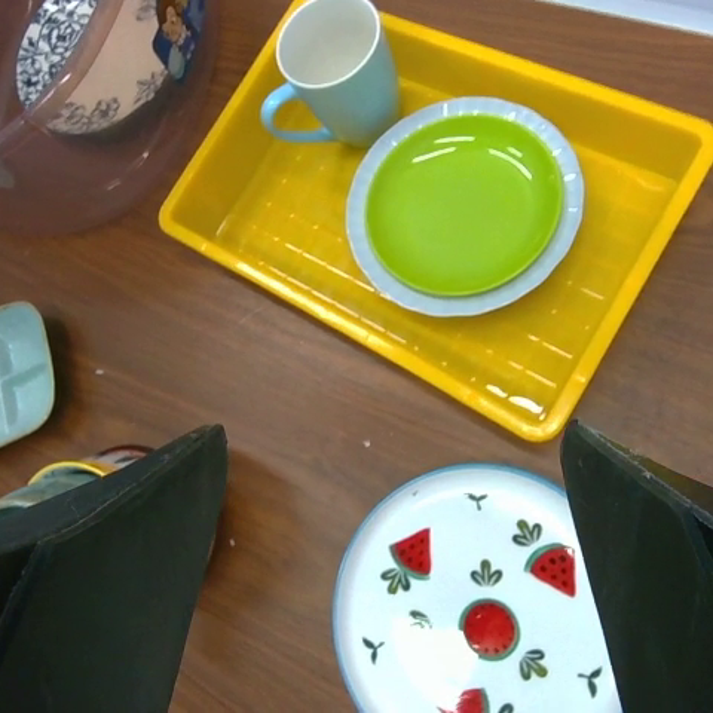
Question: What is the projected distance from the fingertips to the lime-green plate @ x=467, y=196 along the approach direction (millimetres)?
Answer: 307 millimetres.

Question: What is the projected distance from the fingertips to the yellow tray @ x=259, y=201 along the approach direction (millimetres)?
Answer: 380 millimetres.

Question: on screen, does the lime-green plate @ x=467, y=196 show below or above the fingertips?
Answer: Above.

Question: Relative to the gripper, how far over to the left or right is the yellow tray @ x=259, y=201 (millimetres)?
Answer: Left 128 millimetres.

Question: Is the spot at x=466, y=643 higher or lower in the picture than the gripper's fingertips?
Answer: Lower.

